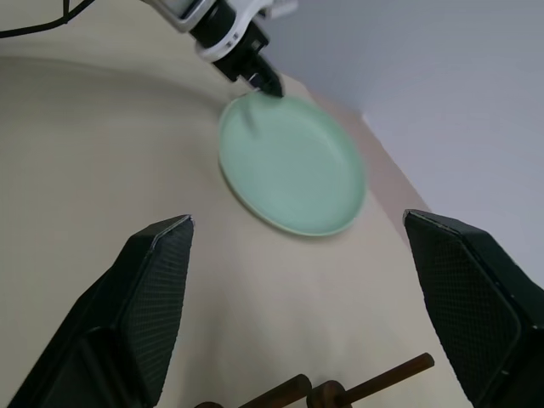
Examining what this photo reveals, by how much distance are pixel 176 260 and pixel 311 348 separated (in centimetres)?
21.3

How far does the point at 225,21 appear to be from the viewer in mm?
315

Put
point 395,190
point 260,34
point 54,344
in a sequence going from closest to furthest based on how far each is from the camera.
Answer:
point 54,344 → point 260,34 → point 395,190

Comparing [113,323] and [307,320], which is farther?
[307,320]

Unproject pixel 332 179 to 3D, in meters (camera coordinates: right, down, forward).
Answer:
(0.088, -0.032, 0.454)

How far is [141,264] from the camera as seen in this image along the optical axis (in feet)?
0.22

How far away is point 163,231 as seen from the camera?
0.262 ft

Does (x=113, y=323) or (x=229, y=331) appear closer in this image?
(x=113, y=323)

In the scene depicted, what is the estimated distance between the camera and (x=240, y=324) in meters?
0.24

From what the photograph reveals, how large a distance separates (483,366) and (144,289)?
69 millimetres

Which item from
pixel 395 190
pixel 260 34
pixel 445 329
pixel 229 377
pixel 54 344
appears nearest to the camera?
pixel 54 344

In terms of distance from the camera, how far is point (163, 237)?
0.255ft

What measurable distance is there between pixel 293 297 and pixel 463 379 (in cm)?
22.3

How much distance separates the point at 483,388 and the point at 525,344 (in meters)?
0.02

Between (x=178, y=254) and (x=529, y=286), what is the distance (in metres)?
0.08

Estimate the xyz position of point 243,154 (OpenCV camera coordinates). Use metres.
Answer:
(-0.027, -0.056, 0.385)

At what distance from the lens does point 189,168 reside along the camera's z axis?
0.32 metres

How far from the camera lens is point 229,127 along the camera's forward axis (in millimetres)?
392

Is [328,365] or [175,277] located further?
[328,365]

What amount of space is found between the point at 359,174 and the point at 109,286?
0.45m

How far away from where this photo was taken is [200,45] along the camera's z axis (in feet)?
1.09

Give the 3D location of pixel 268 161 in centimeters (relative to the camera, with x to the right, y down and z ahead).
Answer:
(0.1, -5.1, 40.4)

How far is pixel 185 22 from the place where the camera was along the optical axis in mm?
302
